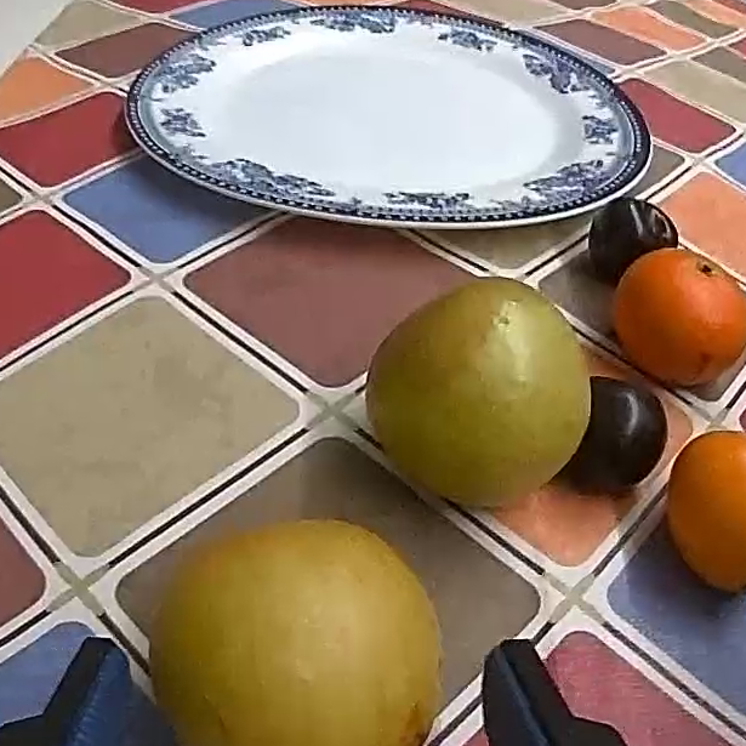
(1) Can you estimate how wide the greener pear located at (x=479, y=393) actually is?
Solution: 0.047 metres
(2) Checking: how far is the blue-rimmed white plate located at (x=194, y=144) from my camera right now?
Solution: 0.253 metres
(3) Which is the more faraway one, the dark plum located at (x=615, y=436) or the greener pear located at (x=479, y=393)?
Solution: the dark plum
